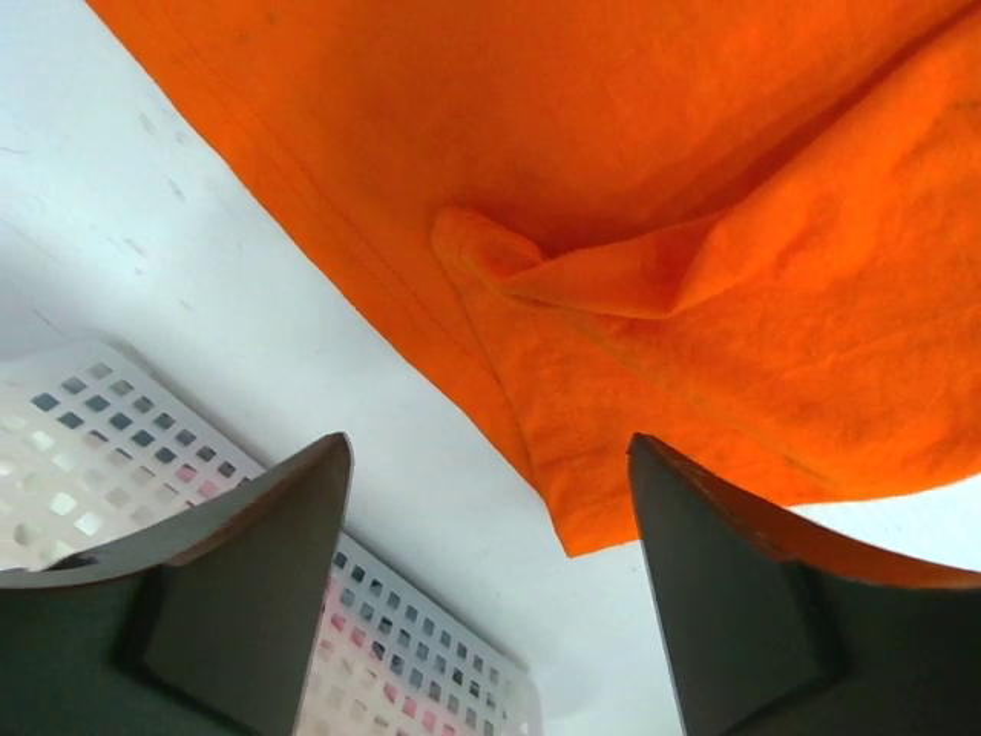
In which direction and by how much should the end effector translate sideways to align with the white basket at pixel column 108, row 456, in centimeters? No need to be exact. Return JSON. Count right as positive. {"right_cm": -14}
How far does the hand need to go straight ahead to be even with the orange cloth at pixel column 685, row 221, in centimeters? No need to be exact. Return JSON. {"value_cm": 5}
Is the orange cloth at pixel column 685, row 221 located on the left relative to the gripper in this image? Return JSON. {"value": false}
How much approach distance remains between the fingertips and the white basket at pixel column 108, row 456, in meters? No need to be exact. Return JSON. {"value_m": 0.03}
